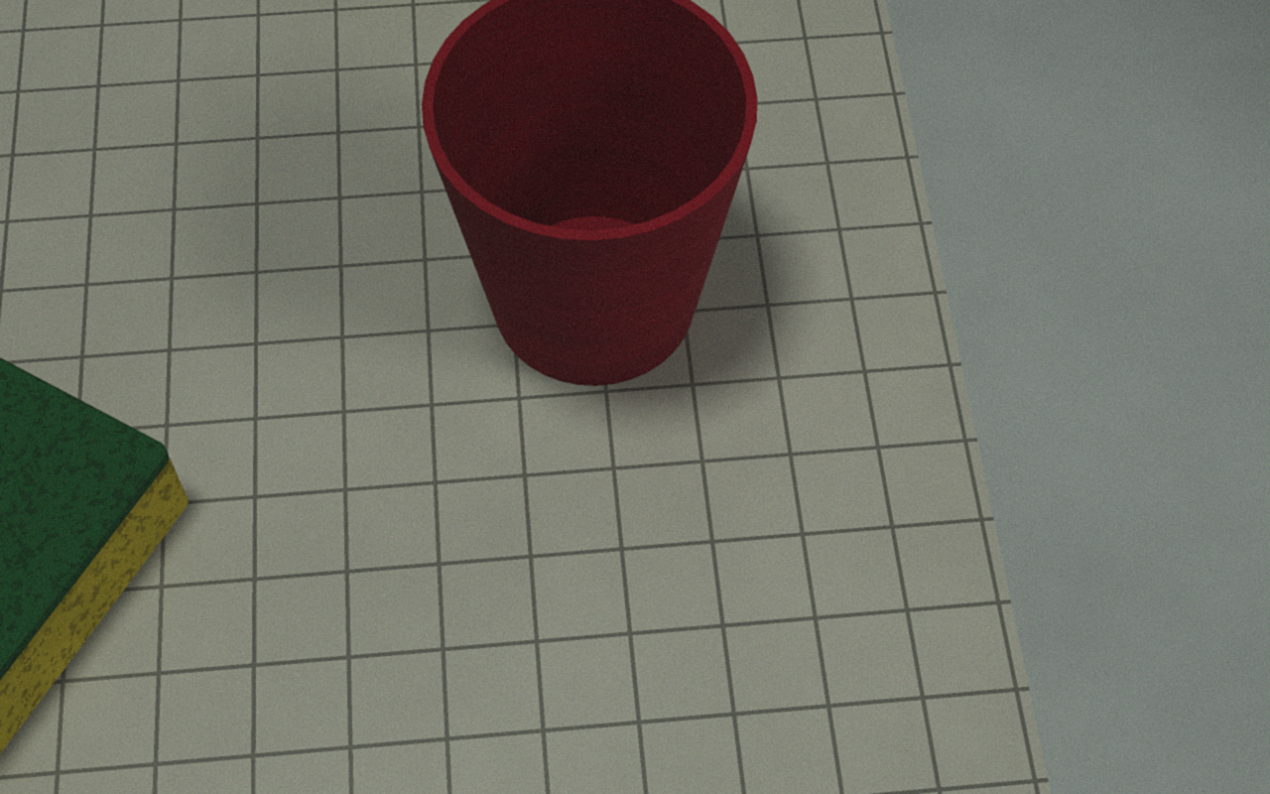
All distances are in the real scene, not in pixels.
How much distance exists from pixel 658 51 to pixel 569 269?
79 mm

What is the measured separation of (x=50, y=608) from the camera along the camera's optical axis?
0.496m

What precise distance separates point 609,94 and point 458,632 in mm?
161

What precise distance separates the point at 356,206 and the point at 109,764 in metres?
0.191

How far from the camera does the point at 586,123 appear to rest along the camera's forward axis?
0.561 meters

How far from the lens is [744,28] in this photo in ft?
2.089

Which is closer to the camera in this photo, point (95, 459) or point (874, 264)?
point (95, 459)

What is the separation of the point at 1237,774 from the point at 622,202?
0.801 ft

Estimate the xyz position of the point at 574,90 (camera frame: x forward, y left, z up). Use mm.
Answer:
(551, 17, 89)

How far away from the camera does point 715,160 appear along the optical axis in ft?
1.756

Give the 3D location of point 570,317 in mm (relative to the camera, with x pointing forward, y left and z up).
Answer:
(522, 18, 22)

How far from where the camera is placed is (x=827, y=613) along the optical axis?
0.531m

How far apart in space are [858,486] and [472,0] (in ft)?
0.722

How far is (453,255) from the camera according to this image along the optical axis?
0.590 m

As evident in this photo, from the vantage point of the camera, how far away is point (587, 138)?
0.566 metres

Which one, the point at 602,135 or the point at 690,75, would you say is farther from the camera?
the point at 602,135

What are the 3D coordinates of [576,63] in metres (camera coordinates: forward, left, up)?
(0.542, 0.017, 0.096)

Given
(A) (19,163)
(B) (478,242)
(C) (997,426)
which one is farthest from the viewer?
(A) (19,163)

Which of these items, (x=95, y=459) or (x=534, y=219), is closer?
(x=95, y=459)

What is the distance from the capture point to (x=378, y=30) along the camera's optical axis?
2.084ft

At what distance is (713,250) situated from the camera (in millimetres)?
533

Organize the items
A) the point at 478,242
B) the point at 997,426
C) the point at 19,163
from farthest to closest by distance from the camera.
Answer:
the point at 19,163 > the point at 997,426 > the point at 478,242

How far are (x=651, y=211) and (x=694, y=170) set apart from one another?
0.112 ft
